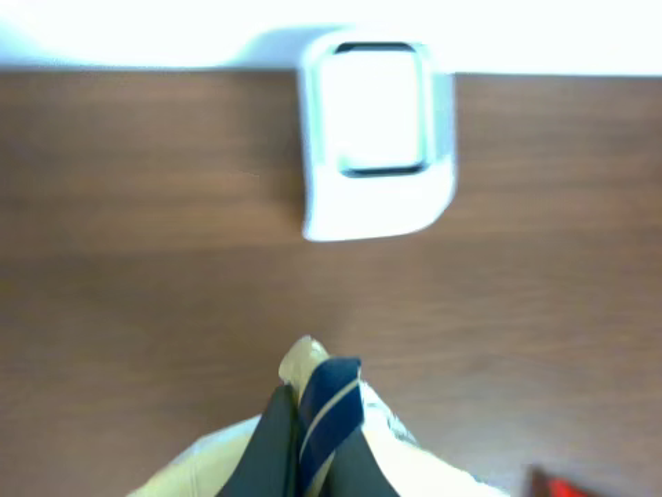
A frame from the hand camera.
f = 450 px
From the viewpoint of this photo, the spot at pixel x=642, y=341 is 36.7 cm away.
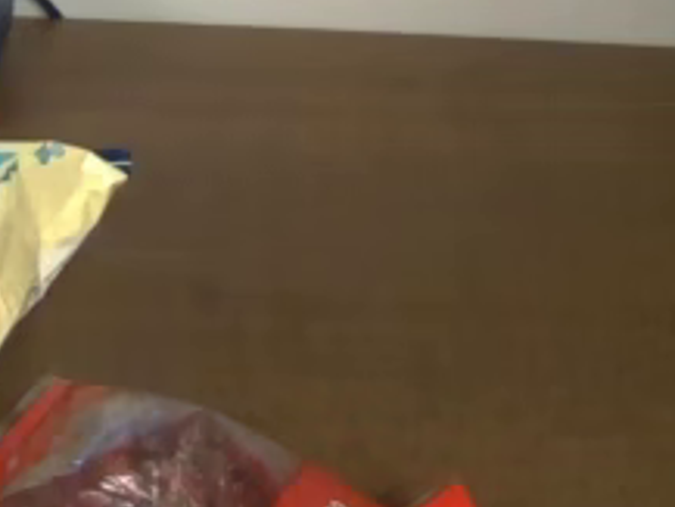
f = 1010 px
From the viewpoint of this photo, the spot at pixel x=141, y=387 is 35.2 cm away.
